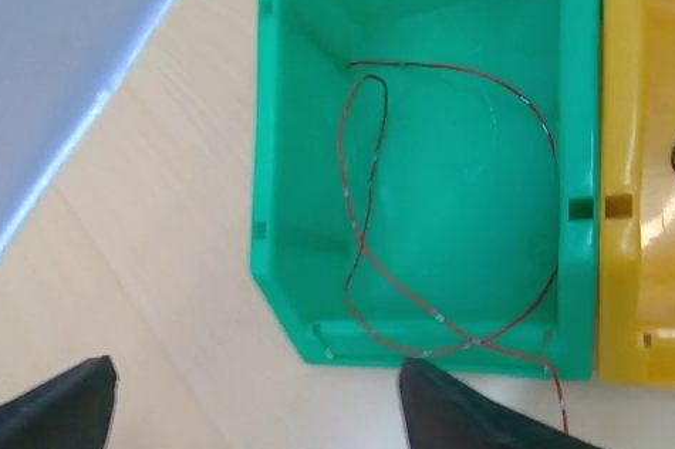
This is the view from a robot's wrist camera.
Do you need to move left to be aligned with the yellow bin located at x=664, y=239? (Y/N) Answer: N
To get my fingers lined up with the green bin located at x=478, y=213, which way and how far do I move sideways? Answer: right 0.098 meters
